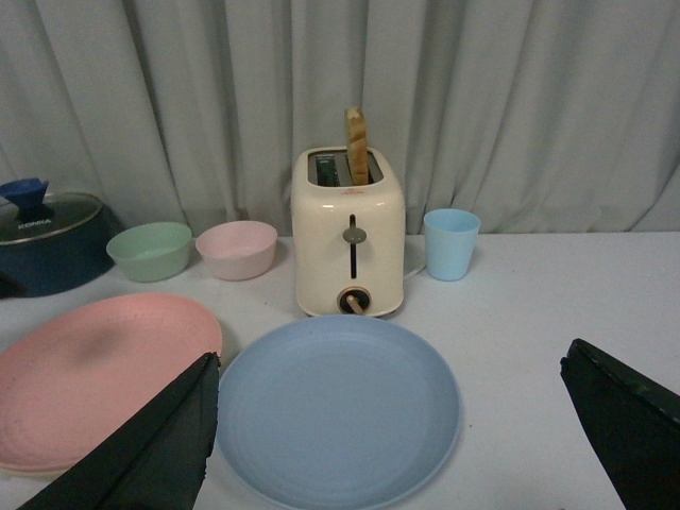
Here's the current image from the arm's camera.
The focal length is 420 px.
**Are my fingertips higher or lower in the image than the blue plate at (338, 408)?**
In the image, the fingertips appear higher than the blue plate at (338, 408).

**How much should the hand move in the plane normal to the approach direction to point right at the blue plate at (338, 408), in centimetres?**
Shift 1.1 centimetres to the left and 25.5 centimetres down.

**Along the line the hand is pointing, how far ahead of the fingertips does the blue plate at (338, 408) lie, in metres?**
0.203 metres from the fingertips.

